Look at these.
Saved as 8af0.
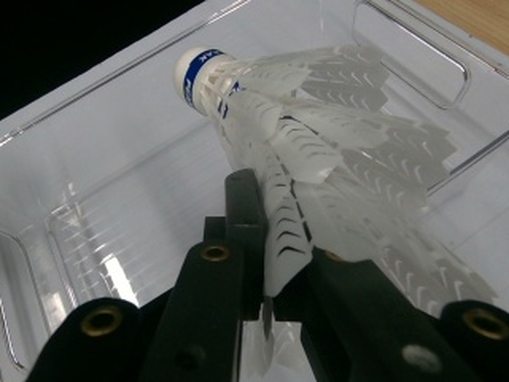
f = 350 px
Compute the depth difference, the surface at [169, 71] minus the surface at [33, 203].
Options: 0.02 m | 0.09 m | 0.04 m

0.04 m

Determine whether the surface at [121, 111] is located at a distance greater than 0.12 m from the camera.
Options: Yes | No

Yes

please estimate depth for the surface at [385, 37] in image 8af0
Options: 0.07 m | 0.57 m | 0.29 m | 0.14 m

0.29 m

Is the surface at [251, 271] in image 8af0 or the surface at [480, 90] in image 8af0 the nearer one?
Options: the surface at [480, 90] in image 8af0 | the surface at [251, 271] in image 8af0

the surface at [251, 271] in image 8af0

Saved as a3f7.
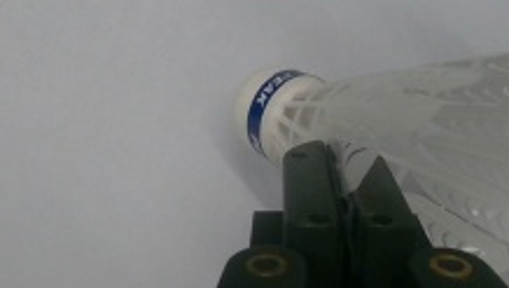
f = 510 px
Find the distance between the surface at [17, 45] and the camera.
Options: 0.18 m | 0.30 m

0.18 m

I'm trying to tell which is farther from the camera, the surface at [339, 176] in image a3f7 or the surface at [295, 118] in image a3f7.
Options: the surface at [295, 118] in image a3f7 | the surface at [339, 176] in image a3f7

the surface at [295, 118] in image a3f7

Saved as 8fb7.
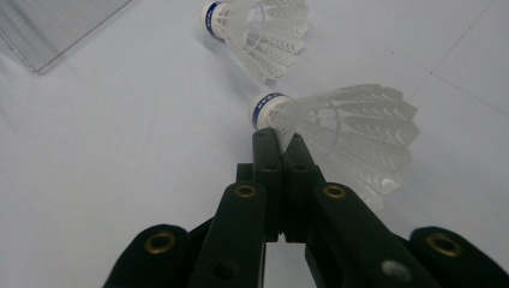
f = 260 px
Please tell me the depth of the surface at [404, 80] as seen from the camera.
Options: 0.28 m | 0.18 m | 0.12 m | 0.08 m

0.18 m

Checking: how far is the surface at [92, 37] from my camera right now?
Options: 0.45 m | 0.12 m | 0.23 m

0.23 m

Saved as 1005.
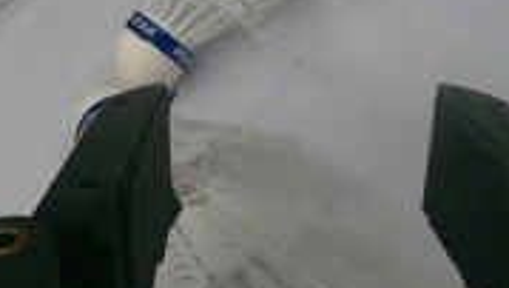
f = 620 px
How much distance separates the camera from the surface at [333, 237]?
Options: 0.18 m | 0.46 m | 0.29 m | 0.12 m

0.18 m

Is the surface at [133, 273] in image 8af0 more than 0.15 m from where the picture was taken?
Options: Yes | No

Yes

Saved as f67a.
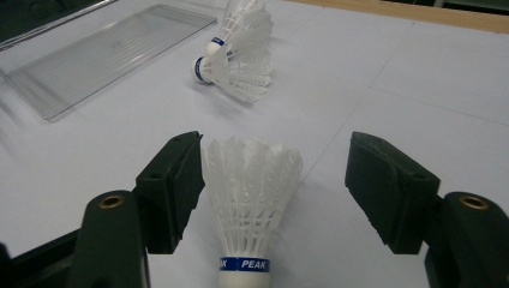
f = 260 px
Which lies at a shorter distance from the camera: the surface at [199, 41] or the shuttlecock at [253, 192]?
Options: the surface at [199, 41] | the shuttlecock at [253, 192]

the shuttlecock at [253, 192]

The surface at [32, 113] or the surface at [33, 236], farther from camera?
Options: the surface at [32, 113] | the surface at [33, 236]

the surface at [32, 113]

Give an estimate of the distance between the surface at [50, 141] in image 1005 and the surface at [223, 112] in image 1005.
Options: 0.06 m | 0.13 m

0.06 m

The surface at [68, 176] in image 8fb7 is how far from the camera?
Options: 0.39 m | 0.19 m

0.19 m

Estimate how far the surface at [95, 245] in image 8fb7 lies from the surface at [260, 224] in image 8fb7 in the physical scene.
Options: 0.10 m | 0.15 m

0.15 m

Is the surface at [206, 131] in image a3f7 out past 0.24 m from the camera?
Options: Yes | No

No

